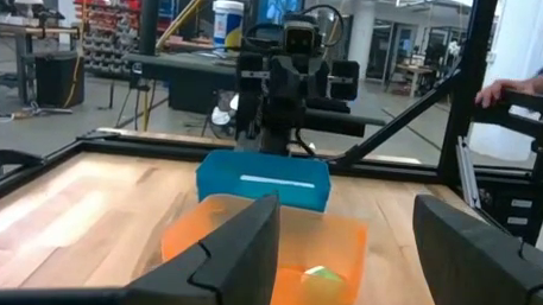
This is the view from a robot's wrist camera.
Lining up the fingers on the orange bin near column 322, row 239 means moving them 0.001m left and 0.184m down.
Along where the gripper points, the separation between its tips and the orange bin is 0.260m.
